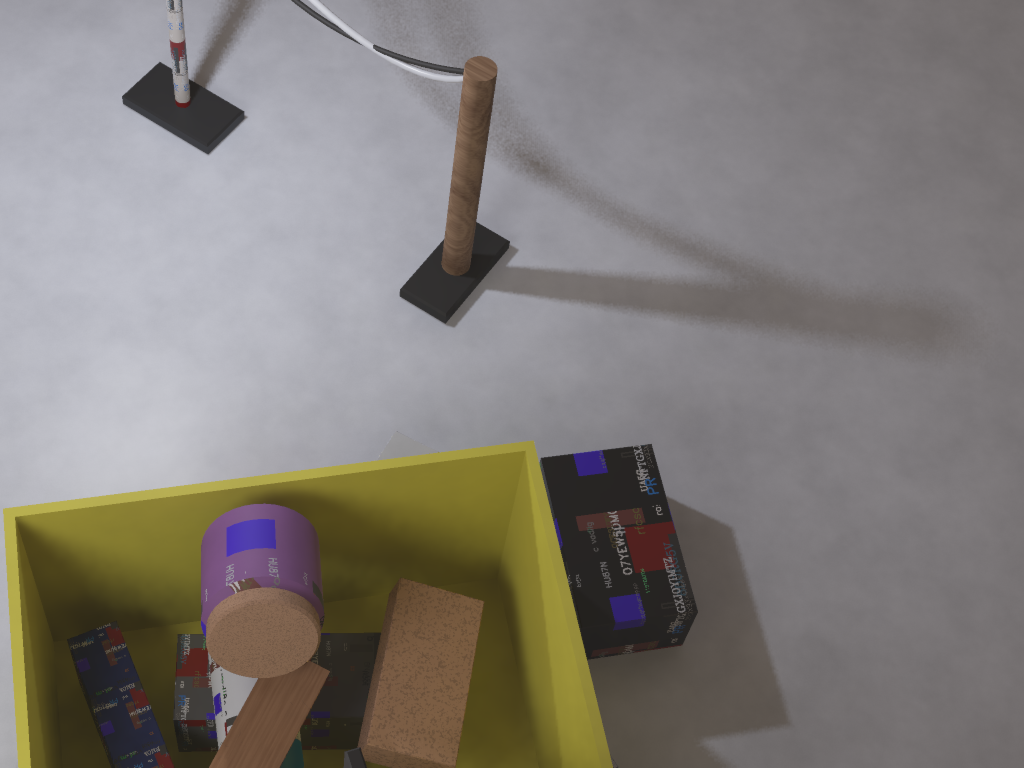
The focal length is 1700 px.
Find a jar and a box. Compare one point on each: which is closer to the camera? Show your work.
Jar: pixel (261, 590), depth: about 113.5 cm
Box: pixel (421, 677), depth: about 126.6 cm
Depths: 113.5 < 126.6
Answer: jar
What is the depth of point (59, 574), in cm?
127.0
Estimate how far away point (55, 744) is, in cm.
127.7
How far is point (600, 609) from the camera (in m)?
1.36
